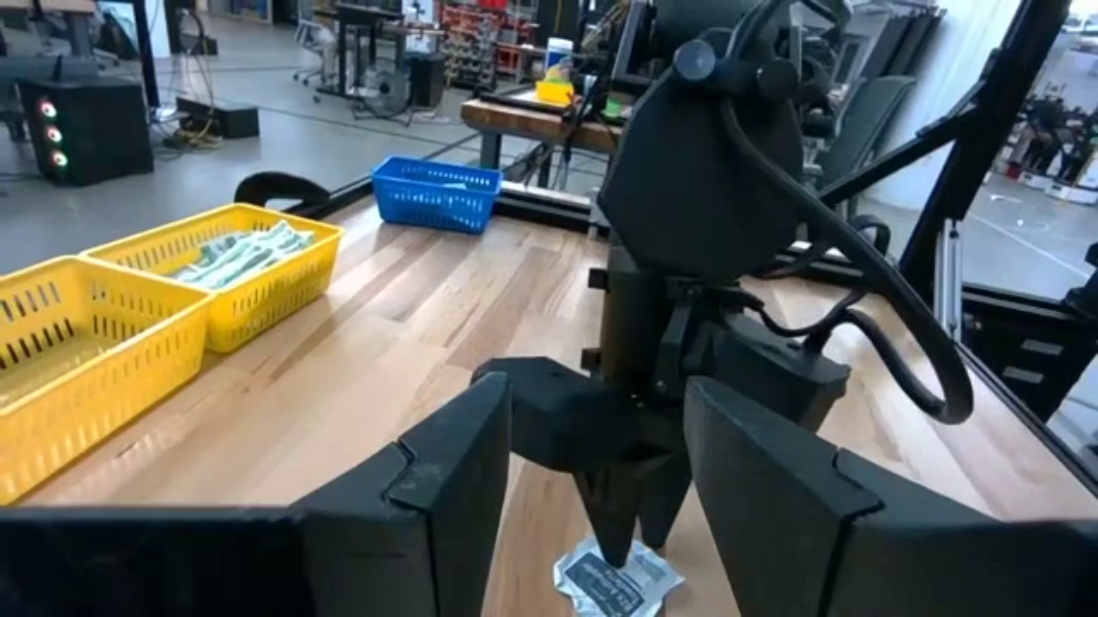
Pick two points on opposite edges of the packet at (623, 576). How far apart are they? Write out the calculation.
Actual size ≈ 6.6 cm
Edge pixels: (553, 576), (681, 576)
Size in pixels = 681 - 553 = 128 px
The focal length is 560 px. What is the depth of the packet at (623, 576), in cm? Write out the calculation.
Distance = focal length * actual size / size in pixels = 560 * 6.6 / 128 = 28.9 cm
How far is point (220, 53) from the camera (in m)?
4.93
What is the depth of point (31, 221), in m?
2.41
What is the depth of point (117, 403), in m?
0.31
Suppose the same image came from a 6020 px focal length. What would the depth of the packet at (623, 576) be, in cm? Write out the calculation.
Distance = focal length * actual size / size in pixels = 6020 * 6.6 / 128 = 310.4 cm
